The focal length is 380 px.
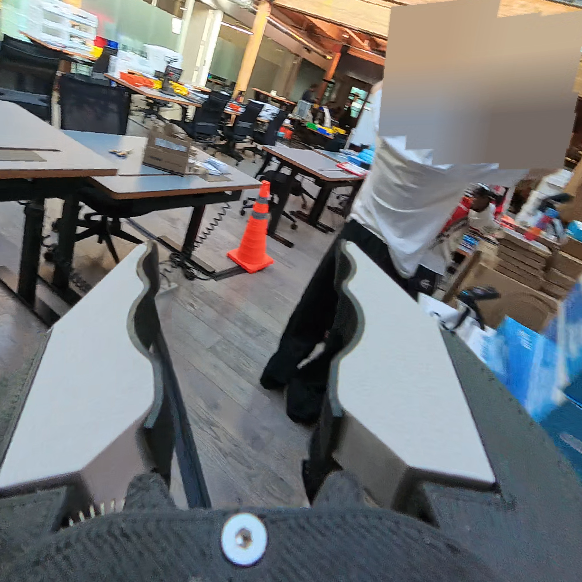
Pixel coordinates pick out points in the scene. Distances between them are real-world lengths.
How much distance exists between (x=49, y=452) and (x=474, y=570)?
6.4 centimetres

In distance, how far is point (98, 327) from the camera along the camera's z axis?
0.087m

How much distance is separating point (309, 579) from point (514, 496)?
0.035 m

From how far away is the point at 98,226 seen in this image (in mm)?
2309

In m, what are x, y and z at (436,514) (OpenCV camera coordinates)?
(0.021, 0.033, 0.061)

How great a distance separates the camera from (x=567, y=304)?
738 mm

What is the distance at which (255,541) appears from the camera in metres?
0.053

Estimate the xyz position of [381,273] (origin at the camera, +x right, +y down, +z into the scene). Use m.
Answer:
(0.025, -0.006, 0.115)

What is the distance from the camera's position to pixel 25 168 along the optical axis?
1111mm

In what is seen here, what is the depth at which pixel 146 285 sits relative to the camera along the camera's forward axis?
0.103 m

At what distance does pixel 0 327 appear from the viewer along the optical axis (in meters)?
1.622

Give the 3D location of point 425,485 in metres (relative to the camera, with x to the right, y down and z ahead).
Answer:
(0.021, 0.030, 0.065)

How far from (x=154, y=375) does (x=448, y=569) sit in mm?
57

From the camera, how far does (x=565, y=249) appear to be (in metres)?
1.519

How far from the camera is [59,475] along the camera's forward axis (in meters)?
0.059
